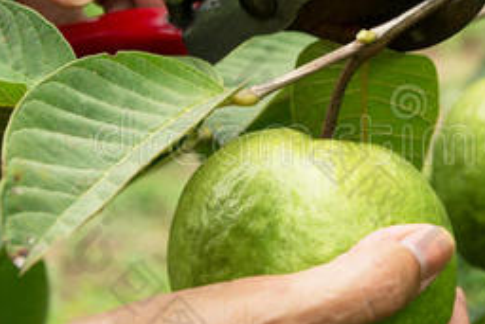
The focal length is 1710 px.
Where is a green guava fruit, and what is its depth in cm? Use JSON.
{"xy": [309, 228], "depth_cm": 51.3}
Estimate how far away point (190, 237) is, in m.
0.527
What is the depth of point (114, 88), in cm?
48.4
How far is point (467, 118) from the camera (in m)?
0.637
